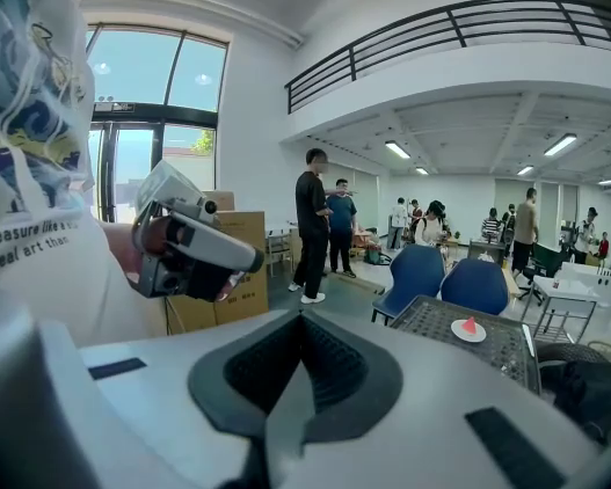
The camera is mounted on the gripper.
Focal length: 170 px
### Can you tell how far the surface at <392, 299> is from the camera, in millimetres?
I'd estimate 1227mm.

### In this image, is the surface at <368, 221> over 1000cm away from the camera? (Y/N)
N

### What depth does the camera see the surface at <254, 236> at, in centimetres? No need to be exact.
Somewhere near 154cm.

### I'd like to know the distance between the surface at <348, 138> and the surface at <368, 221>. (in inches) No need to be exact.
Just about 121in.

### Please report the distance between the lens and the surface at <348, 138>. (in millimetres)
3320mm or so.

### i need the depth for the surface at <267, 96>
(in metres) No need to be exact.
The surface at <267, 96> sits about 2.56m away.

